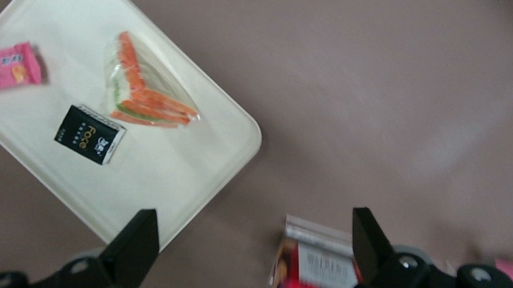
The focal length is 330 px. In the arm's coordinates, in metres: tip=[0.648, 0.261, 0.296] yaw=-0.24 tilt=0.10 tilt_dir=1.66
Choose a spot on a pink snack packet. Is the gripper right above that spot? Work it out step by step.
Pink snack packet: pixel (20, 67)
Spot straight below the gripper: (280, 129)
Gap right in the picture ≈ -0.332 m
Gap up in the picture ≈ 0.089 m
Picture right, in the arm's axes = (cos(yaw), sin(yaw)) = (cos(-0.24), sin(-0.24)) = (0.971, -0.238)
Picture up, in the arm's axes = (-sin(yaw), cos(yaw)) = (0.238, 0.971)
Move = gap right · picture right + gap up · picture up = -0.332 · (0.971, -0.238) + 0.089 · (0.238, 0.971) = (-0.301, 0.165) m
Goal = tip + move = (0.648, 0.261) + (-0.301, 0.165) = (0.347, 0.426) m
Distance to move = √((-0.301)² + 0.165²) = 0.343 m
Lined up (within 0.02 m)? 0.343 ≥ 0.02, so no
